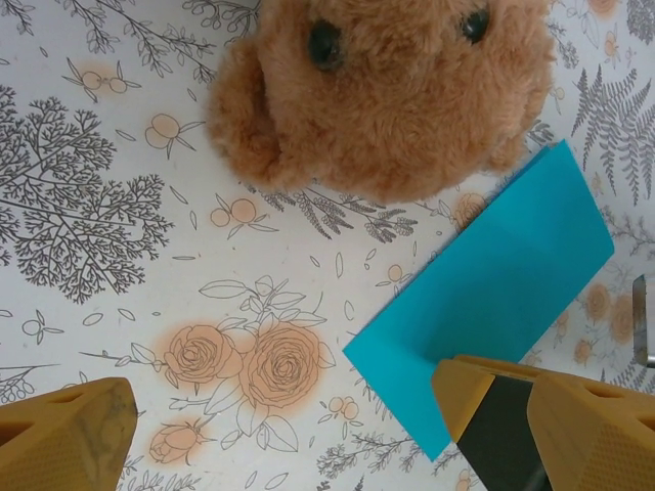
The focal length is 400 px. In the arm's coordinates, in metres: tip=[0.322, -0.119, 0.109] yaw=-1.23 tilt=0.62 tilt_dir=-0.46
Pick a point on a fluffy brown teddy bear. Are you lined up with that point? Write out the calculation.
Fluffy brown teddy bear: at (384, 92)
Going straight down, the gripper lands at: (230, 318)
Error right in the picture ≈ 0.032 m
Error up in the picture ≈ 0.082 m
Picture right, in the arm's axes = (cos(yaw), sin(yaw)) = (cos(-1.23), sin(-1.23)) = (0.334, -0.942)
Picture up, in the arm's axes = (-sin(yaw), cos(yaw)) = (0.942, 0.334)
Move = error right × picture right + error up × picture up = 0.032 × (0.334, -0.942) + 0.082 × (0.942, 0.334) = (0.088, -0.003) m
Target = tip + move = (0.322, -0.119) + (0.088, -0.003) = (0.410, -0.122) m
Distance to move = √(0.088² + (-0.003)²) = 0.088 m
Lined up (within 0.02 m)? 0.088 ≥ 0.02, so no
